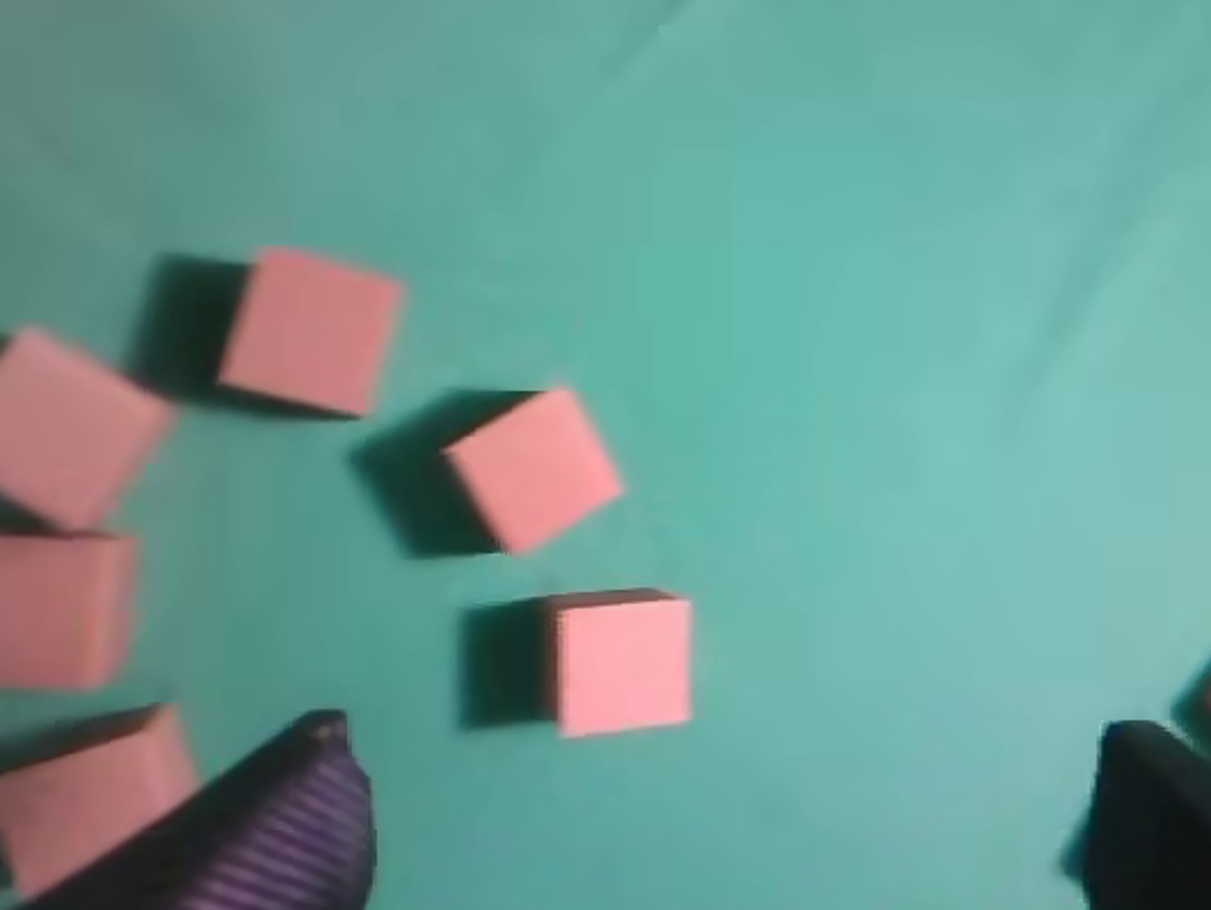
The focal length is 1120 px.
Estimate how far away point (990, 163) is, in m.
0.338
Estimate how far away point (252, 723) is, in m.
0.269
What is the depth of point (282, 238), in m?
0.271
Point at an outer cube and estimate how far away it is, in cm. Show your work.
Position in the image: (622, 643)
Opposite edges: (619, 590), (623, 730)
Span in pixels = √((623 - 619)² + (730 - 590)²) = 140 px
Real span ≈ 3.4 cm
Distance from the camera = focal length · real span / span in pixels = 1120 · 3.4 / 140 = 27.2 cm
